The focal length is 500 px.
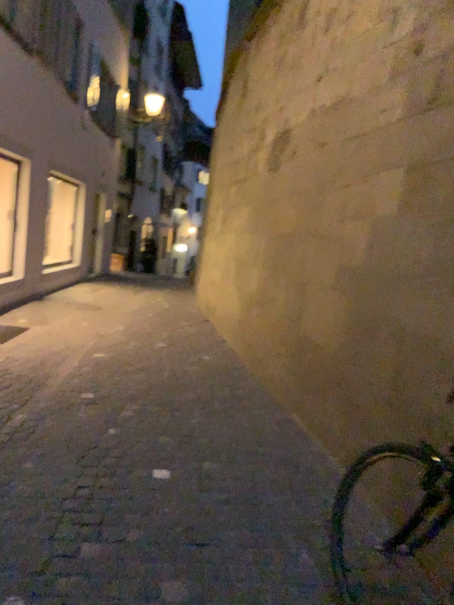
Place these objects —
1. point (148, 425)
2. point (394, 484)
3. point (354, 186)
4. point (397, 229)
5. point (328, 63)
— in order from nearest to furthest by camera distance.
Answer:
point (394, 484) → point (397, 229) → point (354, 186) → point (148, 425) → point (328, 63)

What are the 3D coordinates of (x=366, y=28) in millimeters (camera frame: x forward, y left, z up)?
(3314, -921, 1756)

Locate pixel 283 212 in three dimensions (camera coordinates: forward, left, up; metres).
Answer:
(4.39, -0.50, 0.72)

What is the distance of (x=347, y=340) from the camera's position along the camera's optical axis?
3010 millimetres

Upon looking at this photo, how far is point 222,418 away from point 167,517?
134 cm

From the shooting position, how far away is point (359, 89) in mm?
3299

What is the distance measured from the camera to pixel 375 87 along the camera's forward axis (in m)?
3.08

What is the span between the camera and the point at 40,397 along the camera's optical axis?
12.4 feet

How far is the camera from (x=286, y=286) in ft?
13.4

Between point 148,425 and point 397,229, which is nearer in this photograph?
point 397,229

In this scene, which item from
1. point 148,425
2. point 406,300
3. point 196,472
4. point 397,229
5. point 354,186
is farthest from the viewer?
point 148,425

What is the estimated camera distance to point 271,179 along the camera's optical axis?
192 inches

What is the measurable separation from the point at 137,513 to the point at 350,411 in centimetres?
129

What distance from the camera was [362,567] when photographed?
2074 millimetres

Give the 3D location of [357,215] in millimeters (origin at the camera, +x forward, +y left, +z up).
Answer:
(3090, -801, 495)

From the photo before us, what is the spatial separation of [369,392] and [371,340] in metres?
0.28

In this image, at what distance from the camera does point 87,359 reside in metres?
4.88

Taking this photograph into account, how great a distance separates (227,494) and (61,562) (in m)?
0.90

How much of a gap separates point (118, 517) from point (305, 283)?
209cm

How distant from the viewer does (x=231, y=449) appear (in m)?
3.16

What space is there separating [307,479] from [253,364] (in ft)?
6.37

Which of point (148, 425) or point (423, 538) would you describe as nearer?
point (423, 538)

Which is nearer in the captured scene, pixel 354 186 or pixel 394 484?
pixel 394 484
